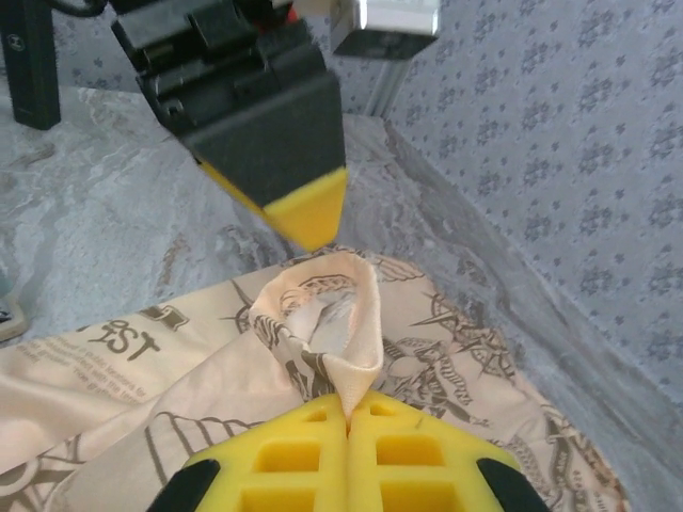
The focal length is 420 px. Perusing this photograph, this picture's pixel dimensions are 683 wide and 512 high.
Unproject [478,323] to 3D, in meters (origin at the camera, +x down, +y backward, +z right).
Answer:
(0.078, -0.484, 0.158)

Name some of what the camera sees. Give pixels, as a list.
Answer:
- cloth (321,309)

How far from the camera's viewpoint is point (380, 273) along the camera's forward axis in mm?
465

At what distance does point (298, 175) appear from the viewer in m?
0.149

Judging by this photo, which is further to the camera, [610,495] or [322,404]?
[610,495]

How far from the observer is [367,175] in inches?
25.77

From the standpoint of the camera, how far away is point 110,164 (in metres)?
0.461

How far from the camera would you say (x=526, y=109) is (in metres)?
0.648

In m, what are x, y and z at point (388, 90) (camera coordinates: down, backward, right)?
(-0.347, -0.865, 0.096)

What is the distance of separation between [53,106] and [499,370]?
55.9 centimetres

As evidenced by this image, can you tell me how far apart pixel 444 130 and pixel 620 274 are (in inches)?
15.28

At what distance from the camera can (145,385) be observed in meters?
0.283

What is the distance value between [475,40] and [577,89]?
0.210m

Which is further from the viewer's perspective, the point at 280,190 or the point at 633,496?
the point at 633,496

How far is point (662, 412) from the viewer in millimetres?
483

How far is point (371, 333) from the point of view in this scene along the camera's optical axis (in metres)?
0.103

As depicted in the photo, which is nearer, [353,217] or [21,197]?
[21,197]

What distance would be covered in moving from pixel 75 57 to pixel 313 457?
0.700 m
